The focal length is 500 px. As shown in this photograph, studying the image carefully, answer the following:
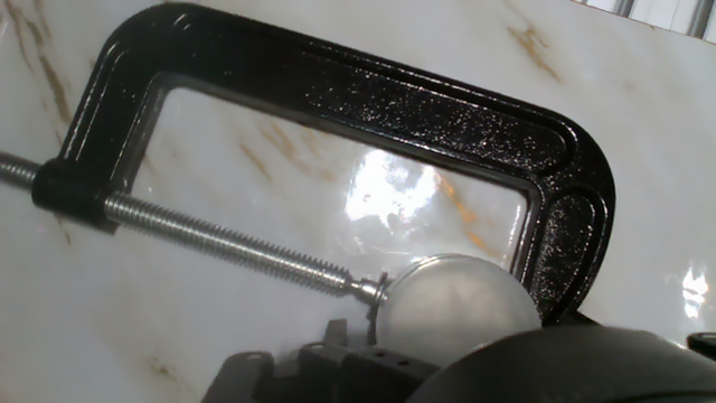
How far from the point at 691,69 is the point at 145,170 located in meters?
0.320

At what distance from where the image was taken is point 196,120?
293 mm

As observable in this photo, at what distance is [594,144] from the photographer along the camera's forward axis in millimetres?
275

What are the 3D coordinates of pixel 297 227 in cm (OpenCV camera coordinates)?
(-3.9, 1.4, 28.6)

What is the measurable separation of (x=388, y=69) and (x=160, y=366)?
20.6cm

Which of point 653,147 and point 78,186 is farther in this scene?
point 653,147

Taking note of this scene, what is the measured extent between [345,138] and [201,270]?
0.360ft

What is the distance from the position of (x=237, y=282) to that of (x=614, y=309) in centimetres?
20.9

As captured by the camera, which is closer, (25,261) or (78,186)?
(78,186)

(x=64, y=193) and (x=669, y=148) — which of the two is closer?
(x=64, y=193)

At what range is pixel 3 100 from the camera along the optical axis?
29.5cm

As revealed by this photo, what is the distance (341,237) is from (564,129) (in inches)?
5.35

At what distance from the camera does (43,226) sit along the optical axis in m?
0.287

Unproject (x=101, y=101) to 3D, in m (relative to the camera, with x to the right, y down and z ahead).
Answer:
(-0.143, -0.055, 0.276)

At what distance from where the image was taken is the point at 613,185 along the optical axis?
0.893 ft

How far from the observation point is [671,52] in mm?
295

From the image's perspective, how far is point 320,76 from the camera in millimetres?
280

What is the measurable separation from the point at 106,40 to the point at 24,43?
0.061 meters

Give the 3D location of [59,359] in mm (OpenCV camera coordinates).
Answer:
(-168, 86, 280)

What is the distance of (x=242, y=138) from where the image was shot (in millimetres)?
292

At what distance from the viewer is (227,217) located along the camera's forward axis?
0.287m
